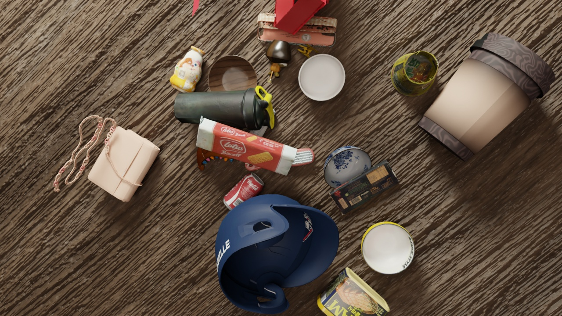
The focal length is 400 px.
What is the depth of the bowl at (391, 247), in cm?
92.9
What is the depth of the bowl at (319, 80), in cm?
92.3
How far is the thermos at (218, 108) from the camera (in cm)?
91.4
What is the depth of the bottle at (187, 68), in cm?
96.0
